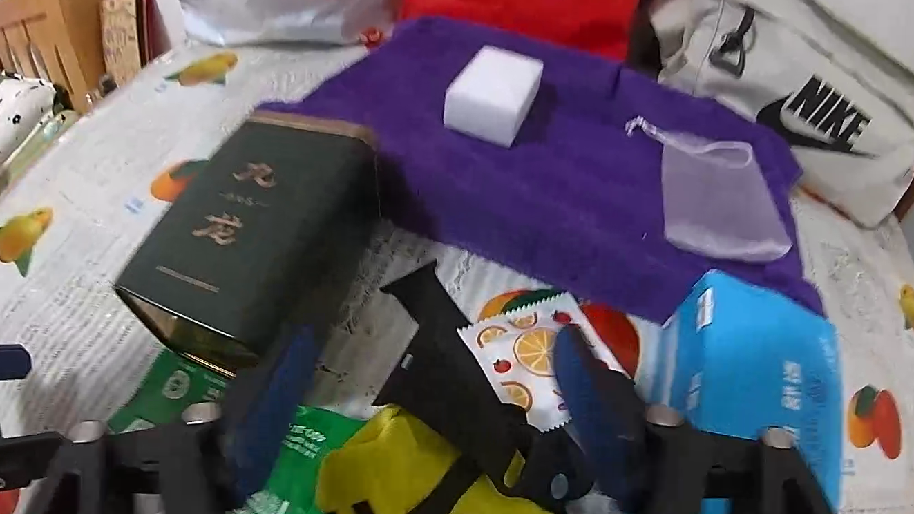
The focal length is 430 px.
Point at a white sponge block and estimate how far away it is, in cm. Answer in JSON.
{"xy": [494, 94], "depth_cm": 27.4}
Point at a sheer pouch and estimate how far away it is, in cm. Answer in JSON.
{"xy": [722, 198], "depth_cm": 23.8}
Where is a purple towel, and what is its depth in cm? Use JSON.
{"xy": [528, 191], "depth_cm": 21.2}
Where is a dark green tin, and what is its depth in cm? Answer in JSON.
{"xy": [259, 226], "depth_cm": 15.5}
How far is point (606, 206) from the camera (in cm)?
24.8
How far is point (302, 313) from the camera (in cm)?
15.3
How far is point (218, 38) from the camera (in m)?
0.397
